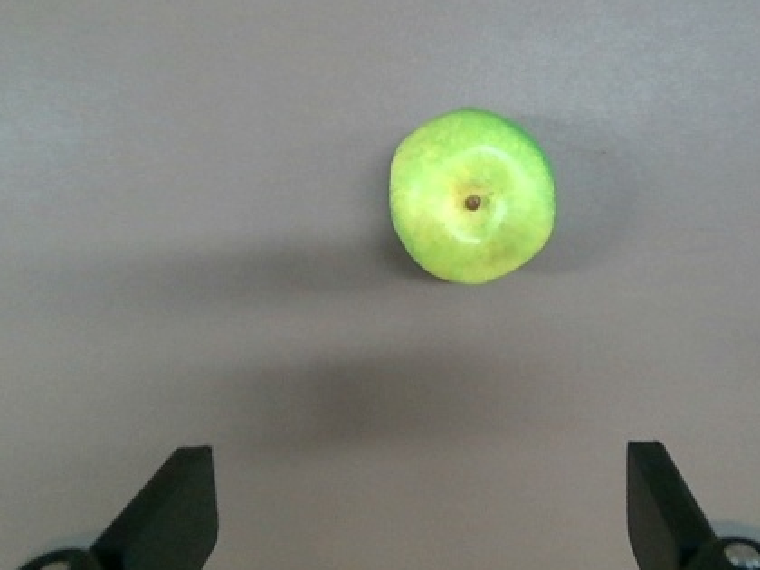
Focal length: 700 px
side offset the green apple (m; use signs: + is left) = -0.015
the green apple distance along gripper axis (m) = 0.141
